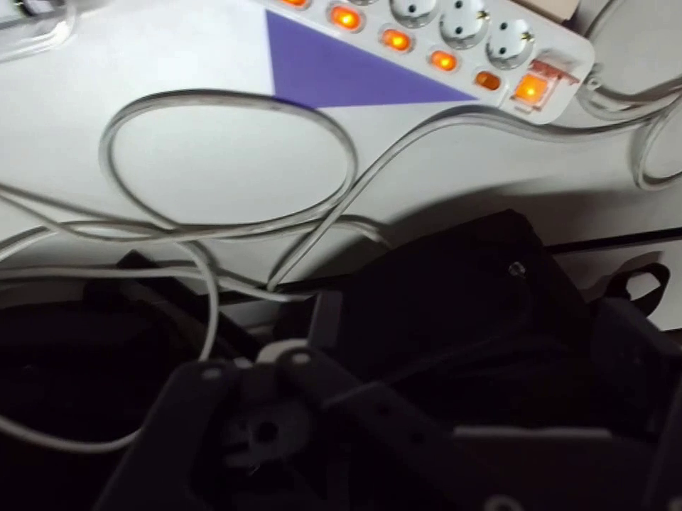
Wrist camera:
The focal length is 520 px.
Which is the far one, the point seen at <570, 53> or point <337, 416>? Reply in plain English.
The point seen at <570, 53> is the farther one.
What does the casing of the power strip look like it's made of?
White plastic
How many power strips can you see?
There is one power strip.
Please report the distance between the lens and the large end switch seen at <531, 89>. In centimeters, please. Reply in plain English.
Somewhere near 42.2 centimeters.
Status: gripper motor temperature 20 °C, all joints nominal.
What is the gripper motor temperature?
20 °C
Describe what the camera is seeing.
A white power strip with glowing orange switches sits on a white surface with a purple patch, with pale cables looping across it and dark objects and gripper parts in the shadows below.
